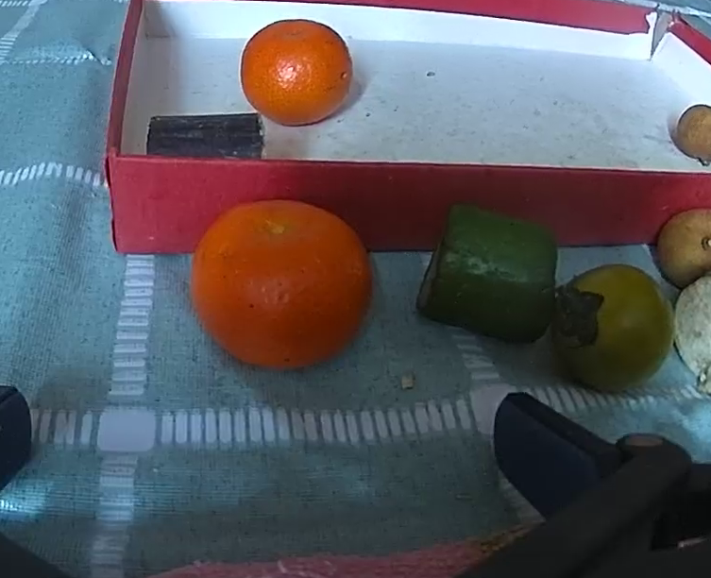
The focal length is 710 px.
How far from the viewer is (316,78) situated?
9.75 inches

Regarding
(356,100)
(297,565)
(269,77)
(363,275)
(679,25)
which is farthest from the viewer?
(679,25)

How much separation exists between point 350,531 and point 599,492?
6.7 cm

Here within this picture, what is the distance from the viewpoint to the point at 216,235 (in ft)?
0.542

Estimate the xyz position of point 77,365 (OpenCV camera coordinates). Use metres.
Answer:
(-0.068, 0.020, 0.163)

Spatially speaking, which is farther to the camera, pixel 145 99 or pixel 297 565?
pixel 145 99

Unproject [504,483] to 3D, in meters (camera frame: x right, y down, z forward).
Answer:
(0.035, 0.045, 0.155)

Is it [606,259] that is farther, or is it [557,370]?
[606,259]

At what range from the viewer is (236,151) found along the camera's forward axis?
0.187 metres

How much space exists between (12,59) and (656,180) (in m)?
0.285

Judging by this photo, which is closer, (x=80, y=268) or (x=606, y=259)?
(x=80, y=268)

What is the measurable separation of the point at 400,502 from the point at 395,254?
0.287ft

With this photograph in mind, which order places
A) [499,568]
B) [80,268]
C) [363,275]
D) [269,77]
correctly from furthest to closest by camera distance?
[269,77]
[80,268]
[363,275]
[499,568]

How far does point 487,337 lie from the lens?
0.190 m

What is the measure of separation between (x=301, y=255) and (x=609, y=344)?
79 millimetres

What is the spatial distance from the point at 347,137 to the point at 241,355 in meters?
0.127

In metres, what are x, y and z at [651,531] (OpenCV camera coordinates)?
(0.041, 0.034, 0.087)

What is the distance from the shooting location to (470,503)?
150 millimetres

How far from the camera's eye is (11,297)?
0.176 meters

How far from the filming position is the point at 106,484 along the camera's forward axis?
13.9 centimetres

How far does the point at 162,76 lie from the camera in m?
0.287

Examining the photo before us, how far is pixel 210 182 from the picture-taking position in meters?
0.182

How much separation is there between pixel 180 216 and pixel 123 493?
8.2 cm
